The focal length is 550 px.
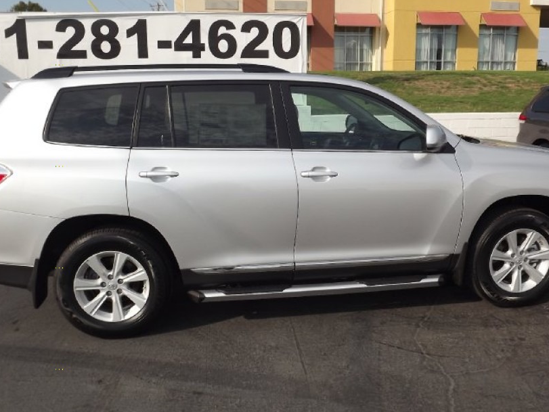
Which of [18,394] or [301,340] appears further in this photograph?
[301,340]

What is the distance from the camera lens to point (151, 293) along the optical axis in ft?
12.4

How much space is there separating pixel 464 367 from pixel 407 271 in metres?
0.85

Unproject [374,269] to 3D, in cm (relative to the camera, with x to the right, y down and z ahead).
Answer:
(72, 46, 400)

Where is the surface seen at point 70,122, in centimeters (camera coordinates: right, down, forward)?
(-140, -57, 373)

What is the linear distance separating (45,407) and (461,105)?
16.3 metres

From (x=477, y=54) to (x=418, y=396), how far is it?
36439 mm

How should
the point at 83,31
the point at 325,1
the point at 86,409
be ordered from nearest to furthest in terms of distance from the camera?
the point at 86,409, the point at 83,31, the point at 325,1

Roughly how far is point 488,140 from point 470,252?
119 cm

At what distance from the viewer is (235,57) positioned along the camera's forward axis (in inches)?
418

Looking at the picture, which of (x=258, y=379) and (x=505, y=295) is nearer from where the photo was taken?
(x=258, y=379)

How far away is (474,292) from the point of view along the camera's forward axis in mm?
4395

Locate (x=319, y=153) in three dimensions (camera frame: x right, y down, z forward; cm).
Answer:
(32, -37, 386)

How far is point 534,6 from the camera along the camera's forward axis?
115 ft

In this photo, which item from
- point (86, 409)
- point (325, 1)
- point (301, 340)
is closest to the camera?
point (86, 409)

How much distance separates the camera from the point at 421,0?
1329 inches

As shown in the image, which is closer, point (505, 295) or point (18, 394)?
point (18, 394)

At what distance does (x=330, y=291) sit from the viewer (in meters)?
3.89

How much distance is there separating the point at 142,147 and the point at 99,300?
42.9 inches

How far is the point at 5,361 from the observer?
355 centimetres

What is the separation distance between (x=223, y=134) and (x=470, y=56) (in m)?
35.3

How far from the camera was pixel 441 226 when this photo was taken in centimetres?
404

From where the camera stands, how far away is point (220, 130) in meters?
3.83
